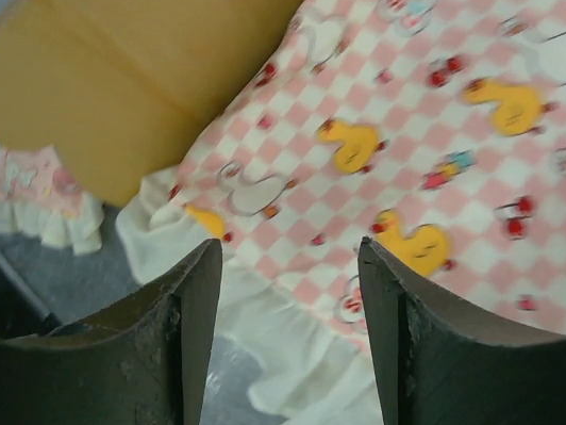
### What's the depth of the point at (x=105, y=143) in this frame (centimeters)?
It's roughly 28.4 cm from the lens.

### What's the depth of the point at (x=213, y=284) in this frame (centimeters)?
It's roughly 13.3 cm from the lens.

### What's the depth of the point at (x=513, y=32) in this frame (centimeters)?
It's roughly 25.2 cm from the lens.

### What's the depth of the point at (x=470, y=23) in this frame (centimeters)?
It's roughly 26.4 cm from the lens.

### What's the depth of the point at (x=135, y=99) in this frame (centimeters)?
It's roughly 28.2 cm from the lens.

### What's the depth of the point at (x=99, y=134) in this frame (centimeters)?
It's roughly 27.7 cm from the lens.

